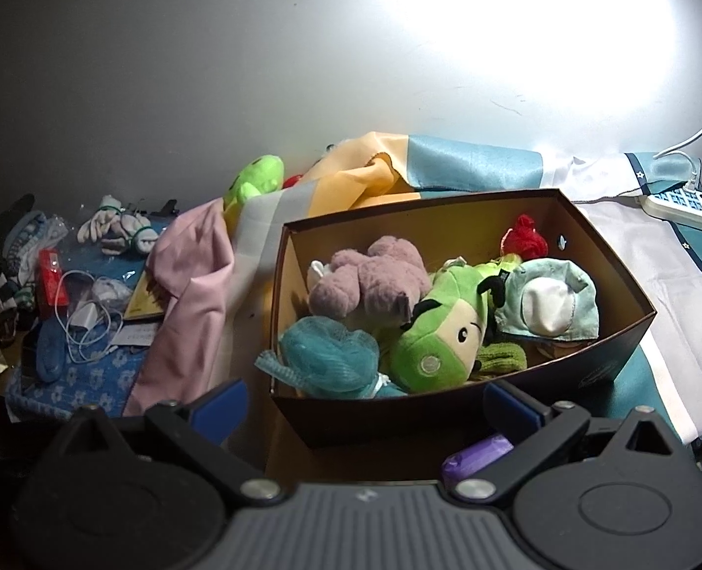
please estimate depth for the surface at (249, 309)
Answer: Looks like 45.5 cm.
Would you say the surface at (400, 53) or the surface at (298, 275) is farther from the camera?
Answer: Probably the surface at (400, 53).
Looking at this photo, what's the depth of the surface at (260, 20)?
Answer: It's about 45.6 cm away.
